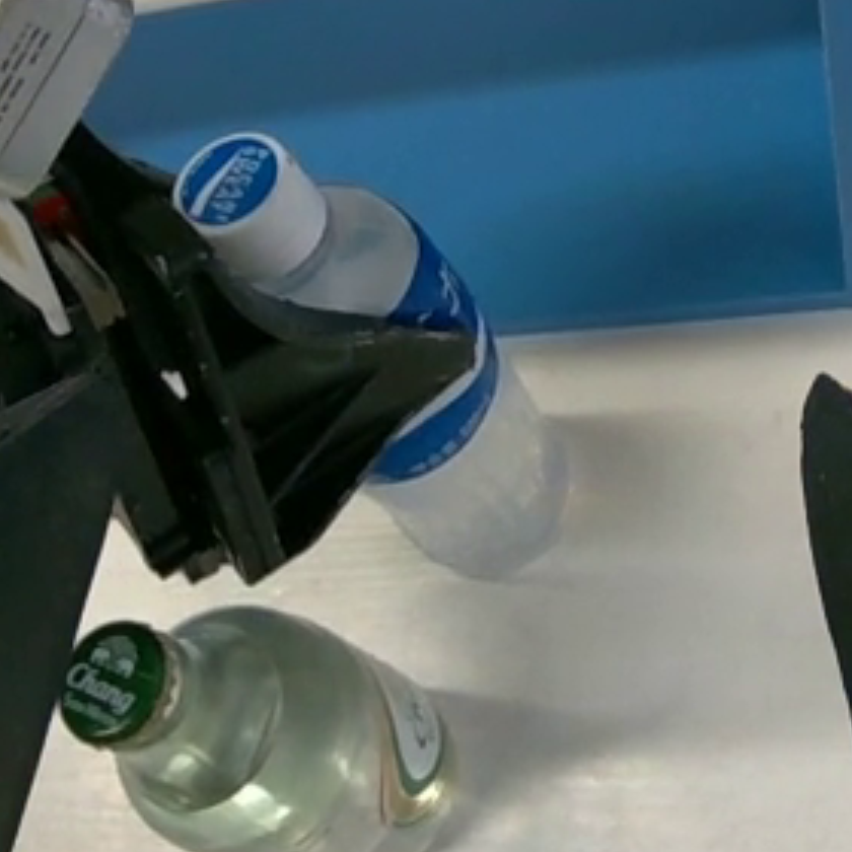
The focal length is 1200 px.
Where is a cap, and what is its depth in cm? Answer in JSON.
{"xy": [244, 193], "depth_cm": 27.1}
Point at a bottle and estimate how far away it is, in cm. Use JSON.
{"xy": [272, 750], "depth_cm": 29.0}
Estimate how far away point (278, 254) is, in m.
0.276
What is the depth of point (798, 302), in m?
0.440
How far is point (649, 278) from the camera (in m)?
0.459
